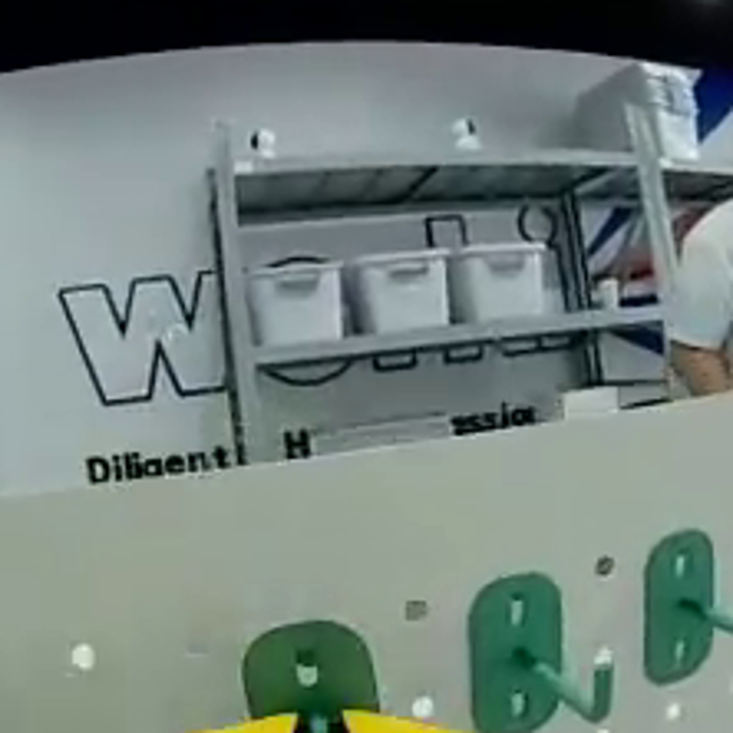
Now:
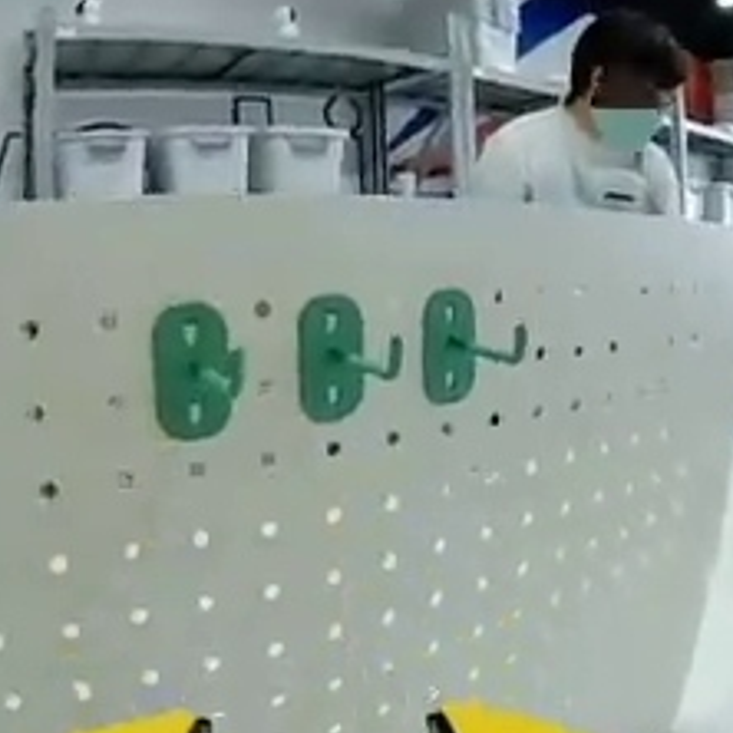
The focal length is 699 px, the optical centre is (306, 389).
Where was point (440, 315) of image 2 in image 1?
[669, 568]
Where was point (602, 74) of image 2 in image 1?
out of view
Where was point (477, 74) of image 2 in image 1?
[664, 165]
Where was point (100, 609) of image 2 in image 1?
out of view
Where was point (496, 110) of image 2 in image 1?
[689, 200]
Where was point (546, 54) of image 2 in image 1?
[728, 132]
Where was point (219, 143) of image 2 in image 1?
[416, 269]
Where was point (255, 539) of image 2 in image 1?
out of view
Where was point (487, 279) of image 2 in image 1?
[729, 506]
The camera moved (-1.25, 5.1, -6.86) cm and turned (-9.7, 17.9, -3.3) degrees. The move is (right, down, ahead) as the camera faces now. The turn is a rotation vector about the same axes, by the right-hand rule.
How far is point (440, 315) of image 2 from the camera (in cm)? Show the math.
Same point in image 1: (669, 568)
Lens distortion: too large to triangulate
Estimated depth ≈ 26.5 cm
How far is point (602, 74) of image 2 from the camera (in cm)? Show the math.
Same point in image 1: out of view, so can't triangulate
Estimated depth ≈ 126.0 cm
